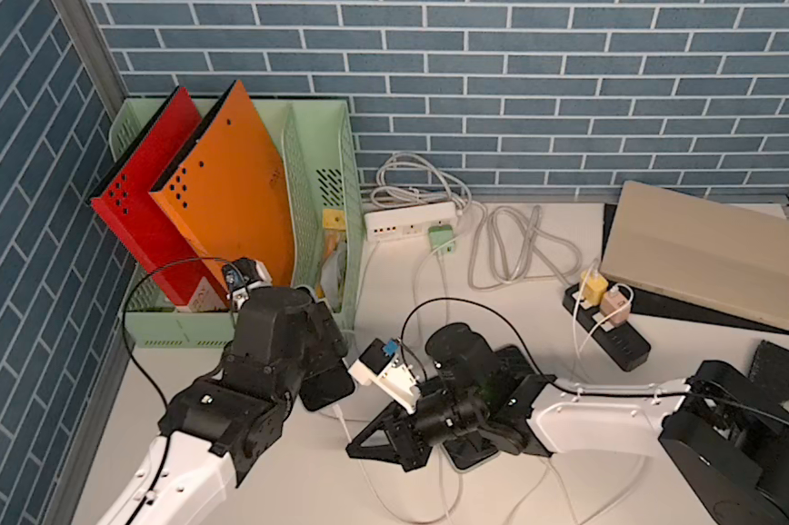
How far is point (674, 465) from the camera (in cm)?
53.1
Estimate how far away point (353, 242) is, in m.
1.163
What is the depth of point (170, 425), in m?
0.539
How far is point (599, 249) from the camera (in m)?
1.158
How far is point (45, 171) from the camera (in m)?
0.919
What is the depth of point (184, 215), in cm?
84.2
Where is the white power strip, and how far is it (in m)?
(404, 223), 1.149 m
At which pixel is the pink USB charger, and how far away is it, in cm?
(615, 304), 100.0 cm
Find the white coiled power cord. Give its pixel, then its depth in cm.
(504, 241), 117.9 cm
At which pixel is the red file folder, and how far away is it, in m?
(125, 204), 0.843 m
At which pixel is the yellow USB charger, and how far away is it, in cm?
(593, 286), 102.5 cm
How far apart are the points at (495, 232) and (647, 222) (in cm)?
28.4
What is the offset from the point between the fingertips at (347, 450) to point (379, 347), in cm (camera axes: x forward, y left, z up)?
-3.3, -4.3, 13.1
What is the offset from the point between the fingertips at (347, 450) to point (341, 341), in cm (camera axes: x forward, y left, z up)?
-7.6, -0.6, 14.4
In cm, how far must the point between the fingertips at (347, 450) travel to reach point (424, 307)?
19.9
